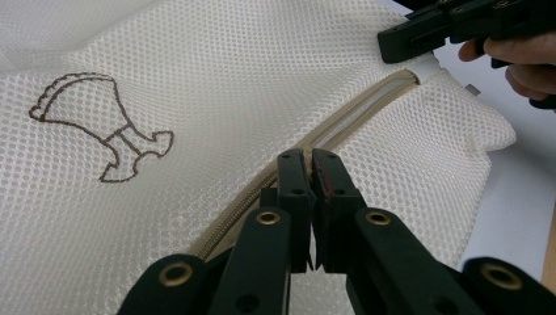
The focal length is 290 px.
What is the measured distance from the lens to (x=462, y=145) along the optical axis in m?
0.17

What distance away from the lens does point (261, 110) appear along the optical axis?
0.596 ft

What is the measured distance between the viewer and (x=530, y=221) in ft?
0.69

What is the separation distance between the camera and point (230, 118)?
7.07 inches

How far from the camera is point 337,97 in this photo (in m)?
0.17

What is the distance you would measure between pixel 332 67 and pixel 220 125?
0.271 ft

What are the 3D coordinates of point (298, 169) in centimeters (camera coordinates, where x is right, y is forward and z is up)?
(0.7, 9.4, -0.4)

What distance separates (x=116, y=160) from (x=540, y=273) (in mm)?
275

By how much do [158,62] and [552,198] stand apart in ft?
1.04

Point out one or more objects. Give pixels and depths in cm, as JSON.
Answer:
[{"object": "zipper", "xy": [341, 121], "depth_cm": 16.0}]

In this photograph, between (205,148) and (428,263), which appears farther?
(205,148)

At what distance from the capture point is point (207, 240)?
0.330 ft

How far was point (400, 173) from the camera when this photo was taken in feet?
0.46

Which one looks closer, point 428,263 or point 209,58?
point 428,263

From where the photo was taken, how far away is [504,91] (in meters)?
0.30

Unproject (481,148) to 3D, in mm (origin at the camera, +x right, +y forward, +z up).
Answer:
(124, 172, 5)

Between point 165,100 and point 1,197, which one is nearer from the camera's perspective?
point 1,197

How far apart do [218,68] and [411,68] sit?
0.416ft
